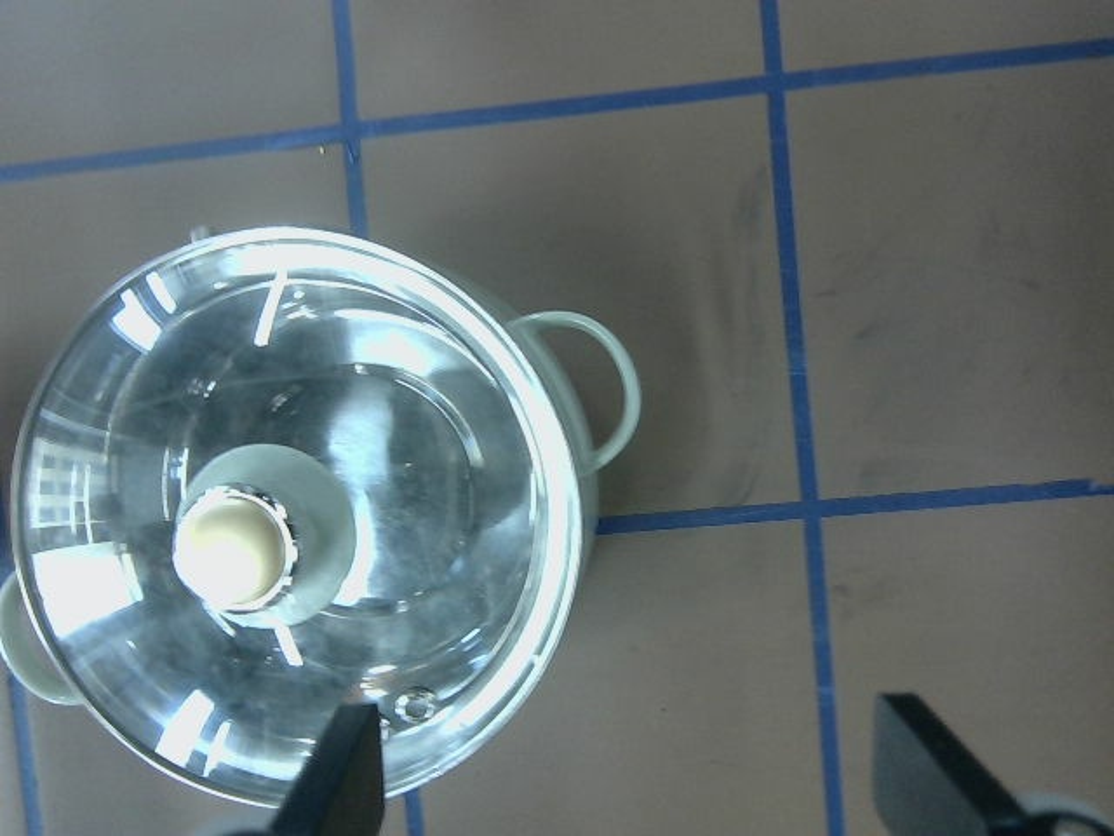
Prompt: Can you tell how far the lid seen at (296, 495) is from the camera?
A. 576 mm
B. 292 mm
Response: B

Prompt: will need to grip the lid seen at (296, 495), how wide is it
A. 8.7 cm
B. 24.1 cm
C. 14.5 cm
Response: B

